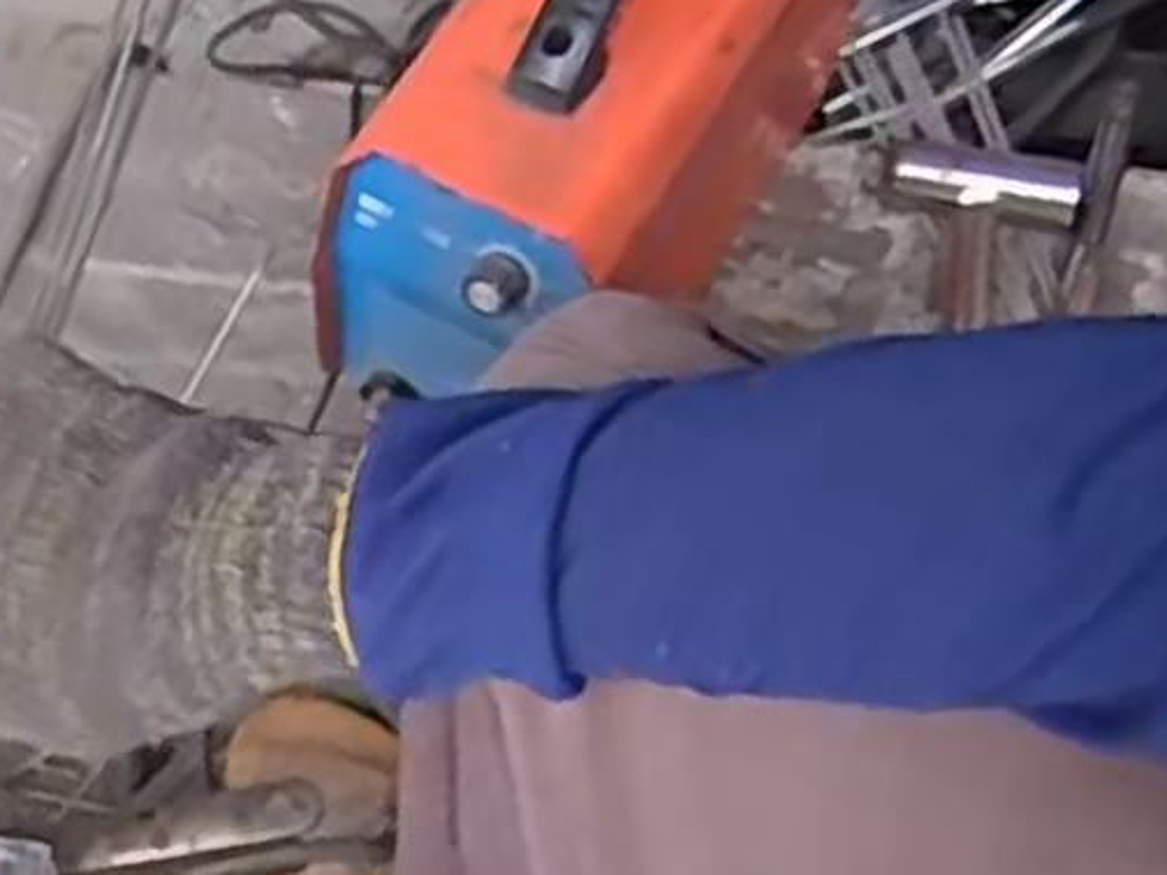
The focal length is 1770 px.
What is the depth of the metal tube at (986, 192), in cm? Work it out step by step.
Edge pixels: (884, 168), (1085, 199)
Actual size ≈ 10.9 cm
Apparent size = √((1085 - 884)² + (199 - 168)²) = 203 px
Depth = focal length × actual size / apparent size = 1770 × 10.9 / 203 = 95.0 cm
